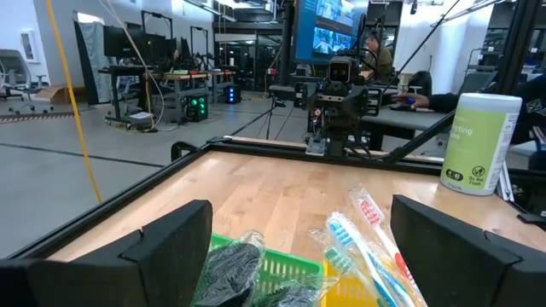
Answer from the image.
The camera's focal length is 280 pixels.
Q: With respect to the gripper, is the toothbrush located at (347, 235) located on the left or on the right? Reply in plain English.
A: The answer is right.
Q: Please report the distance between the lens and the toothbrush located at (347, 235). Reply in plain English.
A: 28.3 cm.
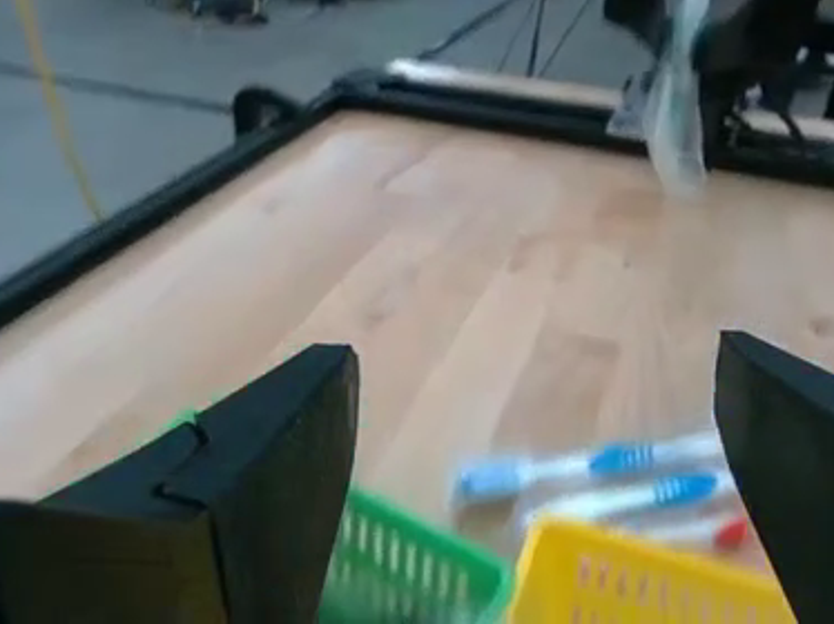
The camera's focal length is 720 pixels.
Q: With respect to the gripper, is the green tray located at (409, 576) located on the left or on the right? Reply in plain English.
A: The answer is left.
Q: Please report the distance between the lens and the green tray located at (409, 576). Reply in plain English.
A: 25.3 cm.
